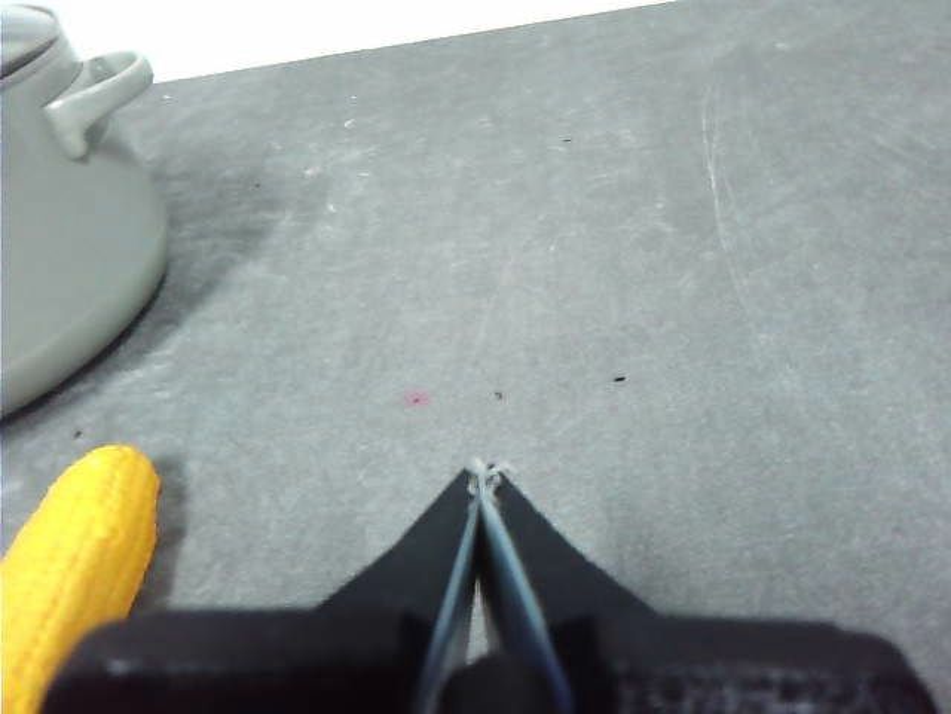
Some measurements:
Q: For a student exercise: find the displacement, in the gripper frame, from the fingertips to the lid.
A: Left 21.7 cm, up 10.4 cm, forward 23.9 cm
Q: tool tip to the pot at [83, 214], distance please
A: Approx. 27.0 cm
Q: From the wrist camera view, how far is the corn from the fingertips?
A: Approx. 15.8 cm
